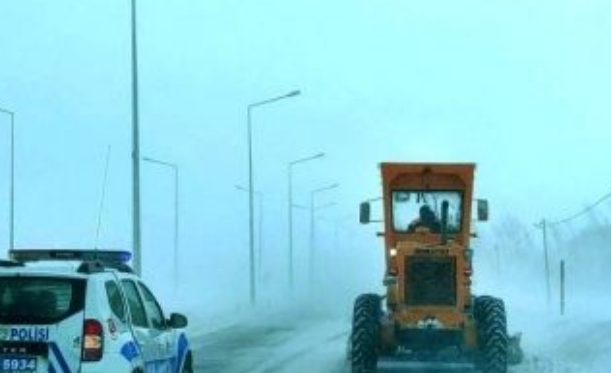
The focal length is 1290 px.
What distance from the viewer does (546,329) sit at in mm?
36848

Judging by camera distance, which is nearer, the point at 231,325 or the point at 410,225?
the point at 410,225

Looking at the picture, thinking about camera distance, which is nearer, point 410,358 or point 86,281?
point 86,281

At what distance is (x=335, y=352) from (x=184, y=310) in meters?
27.6

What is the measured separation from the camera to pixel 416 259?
23.1 m

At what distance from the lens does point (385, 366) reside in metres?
25.3

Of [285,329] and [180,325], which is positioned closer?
[180,325]

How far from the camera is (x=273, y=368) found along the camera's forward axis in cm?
2349

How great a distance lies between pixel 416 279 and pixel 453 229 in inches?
52.2

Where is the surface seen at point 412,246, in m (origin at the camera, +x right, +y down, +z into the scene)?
(1.94, 1.08, 23.23)

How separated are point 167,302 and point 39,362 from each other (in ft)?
170

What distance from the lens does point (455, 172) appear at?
23.8m

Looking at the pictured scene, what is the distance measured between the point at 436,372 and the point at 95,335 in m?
13.1

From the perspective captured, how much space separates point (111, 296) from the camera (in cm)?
1252

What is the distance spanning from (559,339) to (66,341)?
71.5 ft

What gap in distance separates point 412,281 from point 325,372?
2217 millimetres

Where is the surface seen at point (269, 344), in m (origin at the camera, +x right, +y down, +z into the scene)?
(-0.84, 3.78, 31.05)

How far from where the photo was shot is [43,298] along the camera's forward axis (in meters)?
11.9

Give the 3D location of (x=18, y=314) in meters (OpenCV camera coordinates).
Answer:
(-2.57, 1.14, 11.76)

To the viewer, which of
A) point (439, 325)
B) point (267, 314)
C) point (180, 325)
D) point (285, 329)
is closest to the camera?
point (180, 325)

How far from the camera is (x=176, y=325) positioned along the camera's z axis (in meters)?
14.7

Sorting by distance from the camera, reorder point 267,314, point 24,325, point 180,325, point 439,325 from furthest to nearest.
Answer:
point 267,314, point 439,325, point 180,325, point 24,325

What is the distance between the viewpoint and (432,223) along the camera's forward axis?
2380 cm
